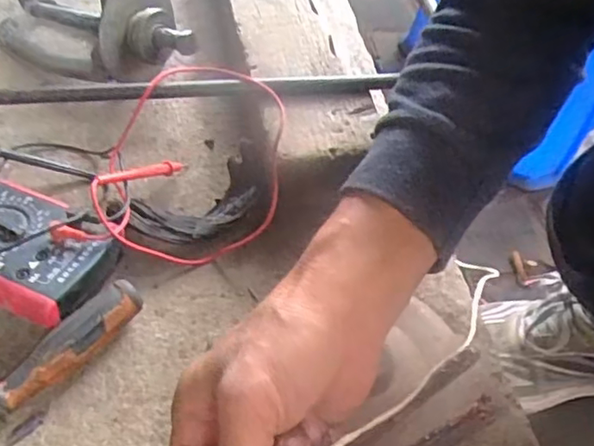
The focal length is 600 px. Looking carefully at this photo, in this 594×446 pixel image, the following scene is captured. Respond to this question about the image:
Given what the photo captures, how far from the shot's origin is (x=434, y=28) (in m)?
0.343

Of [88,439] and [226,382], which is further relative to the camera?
[88,439]

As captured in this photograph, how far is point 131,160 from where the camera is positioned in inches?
20.38

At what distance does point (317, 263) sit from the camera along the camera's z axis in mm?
290

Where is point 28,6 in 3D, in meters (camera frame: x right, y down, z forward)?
(-0.283, -0.229, 0.621)

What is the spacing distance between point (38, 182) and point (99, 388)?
200 millimetres

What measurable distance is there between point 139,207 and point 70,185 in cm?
8.5

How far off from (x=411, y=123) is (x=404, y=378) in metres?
0.167

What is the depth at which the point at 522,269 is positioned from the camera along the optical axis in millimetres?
707

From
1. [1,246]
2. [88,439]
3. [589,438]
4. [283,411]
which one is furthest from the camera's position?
[589,438]

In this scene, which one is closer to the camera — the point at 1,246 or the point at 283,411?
the point at 283,411

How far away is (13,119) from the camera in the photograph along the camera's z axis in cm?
53.7

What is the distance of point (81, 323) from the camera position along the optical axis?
384 millimetres

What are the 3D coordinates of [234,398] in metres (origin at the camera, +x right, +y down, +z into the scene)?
(-0.026, 0.073, 0.251)

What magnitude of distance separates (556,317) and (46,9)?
1.887ft

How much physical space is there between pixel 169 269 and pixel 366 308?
19.9cm

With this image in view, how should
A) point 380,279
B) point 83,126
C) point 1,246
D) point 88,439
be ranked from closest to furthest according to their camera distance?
point 380,279
point 88,439
point 1,246
point 83,126

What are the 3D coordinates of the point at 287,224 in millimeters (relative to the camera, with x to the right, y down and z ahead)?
(-8, 1, 484)

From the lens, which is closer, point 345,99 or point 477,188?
point 477,188

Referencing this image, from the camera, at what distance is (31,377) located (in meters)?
0.365

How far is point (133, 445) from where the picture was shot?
368 mm

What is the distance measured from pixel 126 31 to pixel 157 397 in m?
0.327

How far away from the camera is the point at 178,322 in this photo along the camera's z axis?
424 mm
